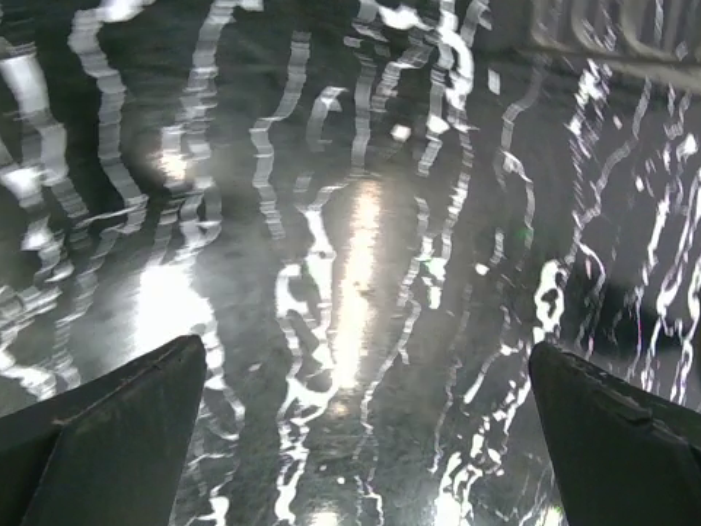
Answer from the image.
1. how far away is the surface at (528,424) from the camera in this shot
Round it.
36 cm.
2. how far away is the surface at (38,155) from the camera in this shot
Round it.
19 cm.
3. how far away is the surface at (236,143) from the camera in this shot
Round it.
22 cm.
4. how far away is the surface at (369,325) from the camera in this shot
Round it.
28 cm.
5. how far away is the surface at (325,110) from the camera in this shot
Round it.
24 cm.
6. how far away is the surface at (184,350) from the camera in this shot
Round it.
13 cm.
